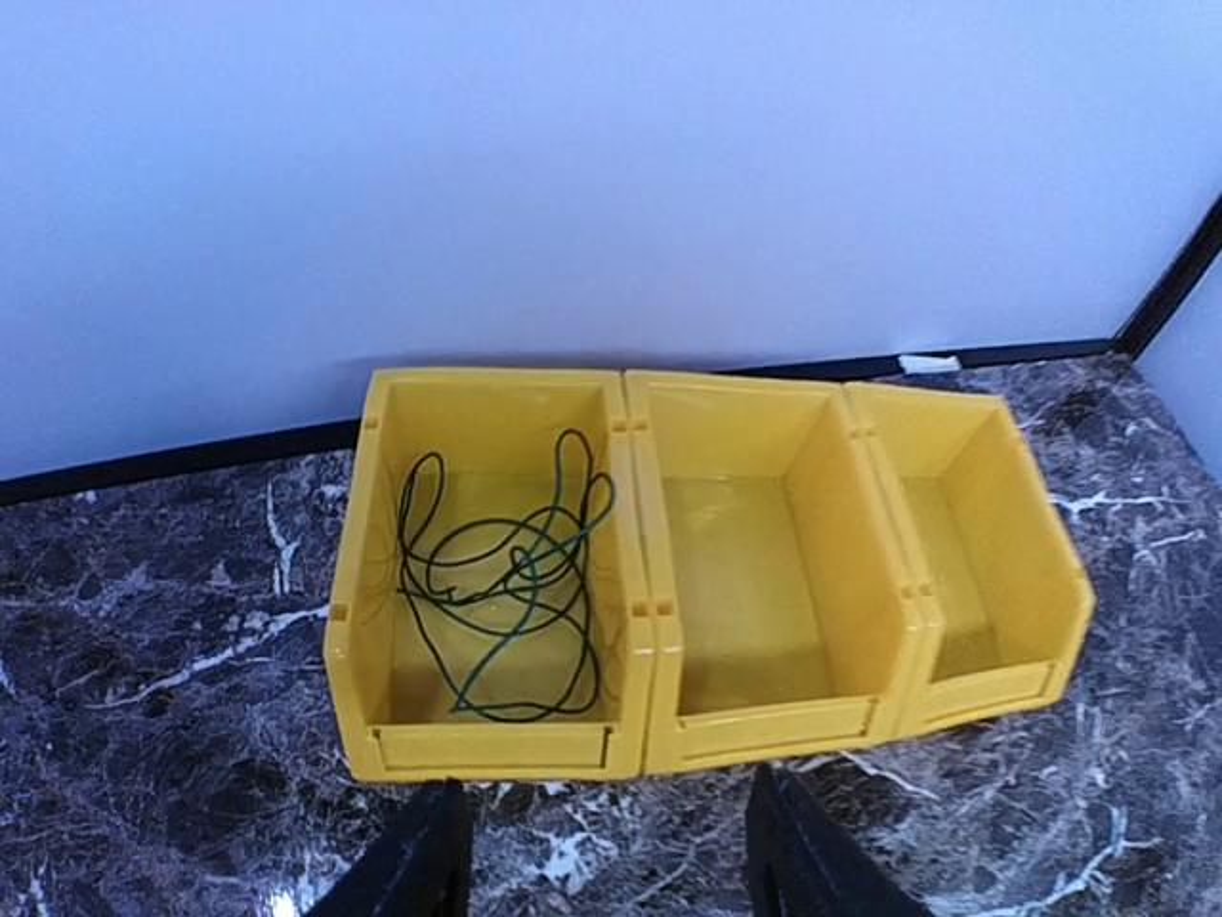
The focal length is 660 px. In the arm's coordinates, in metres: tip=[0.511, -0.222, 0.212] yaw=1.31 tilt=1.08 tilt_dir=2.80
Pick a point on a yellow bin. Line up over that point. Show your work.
Yellow bin: pixel (493, 421)
Going straight down, the gripper lands at: (541, 860)
Error right in the image ≈ -0.032 m
Error up in the image ≈ 0.198 m
Image right, in the arm's axes = (cos(yaw), sin(yaw)) = (cos(1.31), sin(1.31)) = (0.258, 0.966)
Image up, in the arm's axes = (-sin(yaw), cos(yaw)) = (-0.966, 0.258)
Move = error right · image right + error up · image up = -0.032 · (0.258, 0.966) + 0.198 · (-0.966, 0.258) = (-0.200, 0.020) m
New position = tip + move = (0.511, -0.222) + (-0.200, 0.020) = (0.311, -0.202) m
Length of the move = √((-0.200)² + 0.020²) = 0.201 m
Lined up to begin with (within 0.02 m)? 0.201 ≥ 0.02, so no
